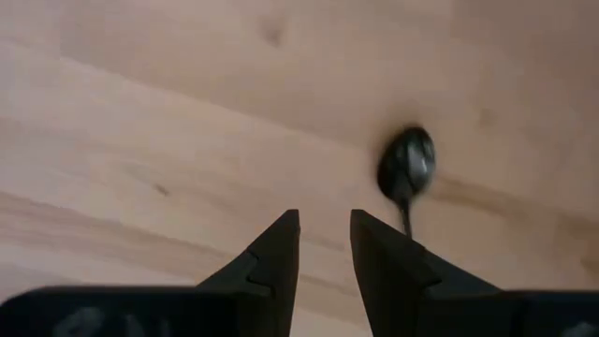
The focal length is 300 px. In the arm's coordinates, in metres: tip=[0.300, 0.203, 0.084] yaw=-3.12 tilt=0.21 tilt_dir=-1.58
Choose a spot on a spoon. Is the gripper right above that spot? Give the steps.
Spoon: pixel (406, 168)
Where the gripper would land: (313, 175)
Gap right in the picture ≈ 0.056 m
Gap up in the picture ≈ 0.007 m
Picture right, in the arm's axes = (cos(yaw), sin(yaw)) = (cos(-3.12), sin(-3.12)) = (-1.000, -0.022)
Picture up, in the arm's axes = (-sin(yaw), cos(yaw)) = (0.022, -1.000)
Move = gap right · picture right + gap up · picture up = 0.056 · (-1.000, -0.022) + 0.007 · (0.022, -1.000) = (-0.056, -0.008) m
Target = tip + move = (0.300, 0.203) + (-0.056, -0.008) = (0.244, 0.195) m
Length of the move = √((-0.056)² + (-0.008)²) = 0.057 m
Lined up (within 0.02 m)? 0.057 ≥ 0.02, so no
